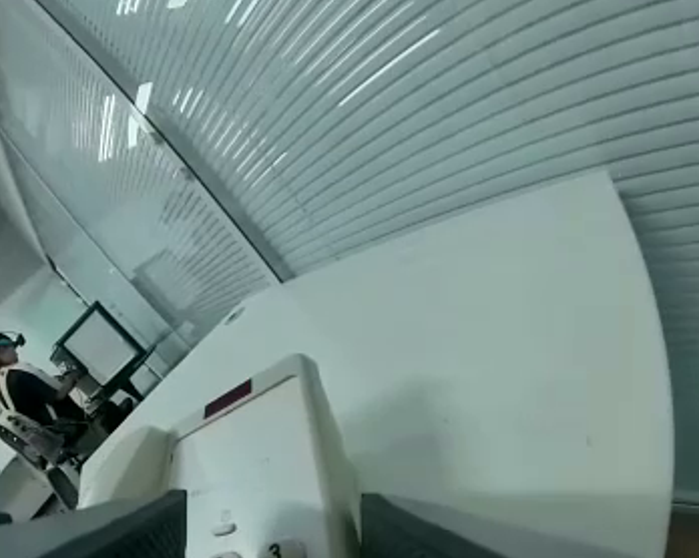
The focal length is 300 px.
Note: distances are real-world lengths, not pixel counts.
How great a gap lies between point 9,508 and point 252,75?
5.179m

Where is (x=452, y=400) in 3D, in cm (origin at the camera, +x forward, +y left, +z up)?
(17.9, -6.6, -7.2)

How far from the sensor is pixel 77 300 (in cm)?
322.9

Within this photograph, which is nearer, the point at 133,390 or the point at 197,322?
the point at 197,322

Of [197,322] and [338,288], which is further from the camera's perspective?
[197,322]

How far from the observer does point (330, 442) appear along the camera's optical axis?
0.103 metres

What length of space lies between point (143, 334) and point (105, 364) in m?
0.669

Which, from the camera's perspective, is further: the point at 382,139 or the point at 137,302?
the point at 137,302

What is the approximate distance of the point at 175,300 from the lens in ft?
3.795

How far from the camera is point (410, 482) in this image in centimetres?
14.3

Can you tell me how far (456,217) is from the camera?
0.428 metres

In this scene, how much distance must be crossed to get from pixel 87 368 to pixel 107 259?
2.512 ft

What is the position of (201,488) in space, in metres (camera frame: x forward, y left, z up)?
(0.094, 0.057, -0.085)

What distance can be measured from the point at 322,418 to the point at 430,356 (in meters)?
0.138

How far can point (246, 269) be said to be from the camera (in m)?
0.747

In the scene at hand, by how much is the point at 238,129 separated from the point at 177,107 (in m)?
0.163

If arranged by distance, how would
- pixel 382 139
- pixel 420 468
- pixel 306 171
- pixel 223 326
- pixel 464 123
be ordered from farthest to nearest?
pixel 223 326 → pixel 306 171 → pixel 382 139 → pixel 464 123 → pixel 420 468

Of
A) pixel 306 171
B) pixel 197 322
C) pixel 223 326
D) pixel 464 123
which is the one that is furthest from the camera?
pixel 197 322

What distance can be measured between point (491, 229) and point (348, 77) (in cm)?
26.5

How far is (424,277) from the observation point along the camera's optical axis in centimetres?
33.7

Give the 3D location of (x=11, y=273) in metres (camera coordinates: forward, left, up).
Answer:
(2.656, 4.655, 0.341)

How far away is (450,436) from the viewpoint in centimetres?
15.7

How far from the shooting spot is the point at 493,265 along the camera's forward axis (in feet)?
0.922
